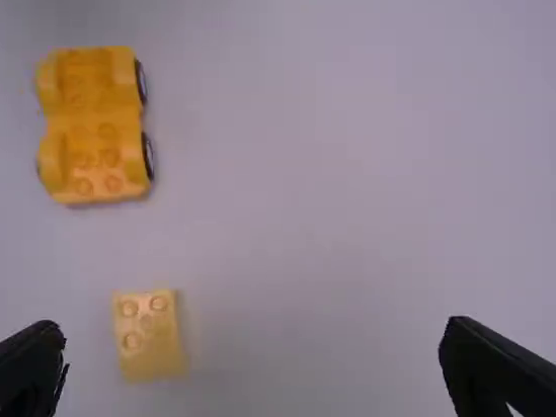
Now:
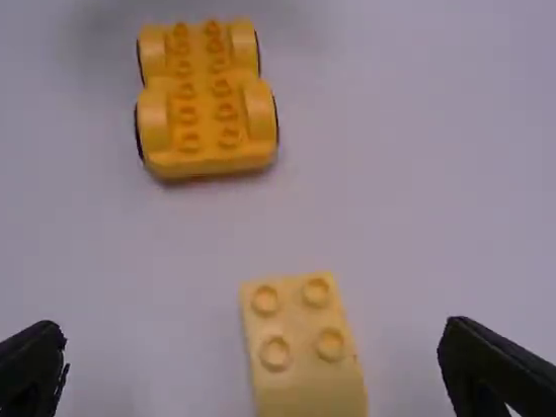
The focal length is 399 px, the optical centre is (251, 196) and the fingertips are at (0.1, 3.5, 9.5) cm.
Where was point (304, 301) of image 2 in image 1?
[151, 308]
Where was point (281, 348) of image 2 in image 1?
[136, 337]
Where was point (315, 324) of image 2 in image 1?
[157, 323]
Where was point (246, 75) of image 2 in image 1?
[126, 117]
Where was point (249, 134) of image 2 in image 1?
[127, 177]
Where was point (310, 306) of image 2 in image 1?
[155, 312]
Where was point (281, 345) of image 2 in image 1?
[135, 336]
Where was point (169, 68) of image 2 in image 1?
[64, 105]
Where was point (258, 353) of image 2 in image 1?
[122, 340]
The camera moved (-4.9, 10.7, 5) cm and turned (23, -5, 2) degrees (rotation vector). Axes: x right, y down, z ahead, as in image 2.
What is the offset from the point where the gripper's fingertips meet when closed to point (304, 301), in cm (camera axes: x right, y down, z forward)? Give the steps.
Match in image 1: (151, 308)
Lens distortion: small
With the camera's turn undone = (151, 308) rotated by (-23, 5, -2) degrees = (177, 515)
Shift in y = 515 - 301 = 214 px
Pixels from centre = 515 - 196 = 319 px
Depth = (focal length * move down - pixels from centre * move ahead) / shift = (399 * 10.7 - 319 * 5) / 214 = (4269.3 - 1595) / 214 = 2674.3 / 214 = 12.5 cm
Right of the camera = (x - centre x) * depth / focal length = (304 - 251) * 12.5 / 399 = 1.7 cm
Down from the camera = (y - centre y) * depth / focal length = (301 - 196) * 12.5 / 399 = 3.3 cm
Offset = (right, down, depth) - fingertips = (1.7, 3.3, 12.5) - (0.1, 3.5, 9.5) = (1.6, -0.2, 3.0) cm
Is that point where the fingertips would close? no
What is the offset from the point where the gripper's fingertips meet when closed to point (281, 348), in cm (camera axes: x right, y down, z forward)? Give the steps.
Match in image 1: (136, 337)
Lens distortion: small
With the camera's turn undone = (136, 337) rotated by (-23, 5, -2) degrees = (157, 559)
Shift in y = 559 - 348 = 211 px
Pixels from centre = 559 - 196 = 363 px
Depth = (focal length * move down - pixels from centre * move ahead) / shift = (399 * 10.7 - 363 * 5) / 211 = (4269.3 - 1815) / 211 = 2454.3 / 211 = 11.6 cm
Right of the camera = (x - centre x) * depth / focal length = (281 - 251) * 11.6 / 399 = 0.9 cm
Down from the camera = (y - centre y) * depth / focal length = (348 - 196) * 11.6 / 399 = 4.4 cm
Offset = (right, down, depth) - fingertips = (0.9, 4.4, 11.6) - (0.1, 3.5, 9.5) = (0.8, 0.9, 2.1) cm
Is that point where the fingertips would close? no
